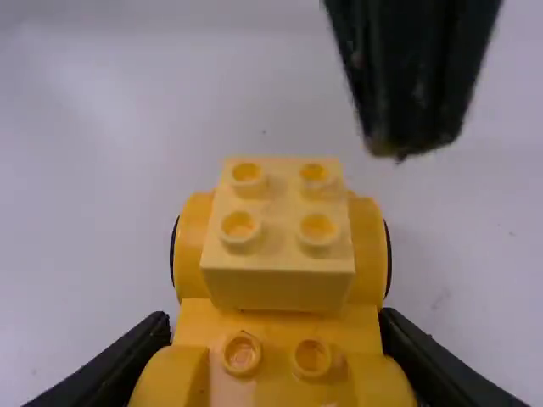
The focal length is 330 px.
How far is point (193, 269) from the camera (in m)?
0.08
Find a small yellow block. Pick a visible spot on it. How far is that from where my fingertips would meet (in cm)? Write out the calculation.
Where the fingertips would meet: at (274, 329), depth ≈ 9.5 cm
Small yellow block: at (277, 250), depth ≈ 7.1 cm
Forward = object depth - fingertip depth = 7.1 - 9.5 = -2.4 cm
Right of the fingertips ≈ 0.0 cm
Down from the fingertips ≈ -2.6 cm
Straight-line distance = sqrt(forward^2 + right^2 + down^2) = sqrt((-2.4)^2 + 0.0^2 + (-2.6)^2) = 3.5 cm
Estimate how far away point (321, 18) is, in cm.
23.7
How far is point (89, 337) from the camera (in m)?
0.10
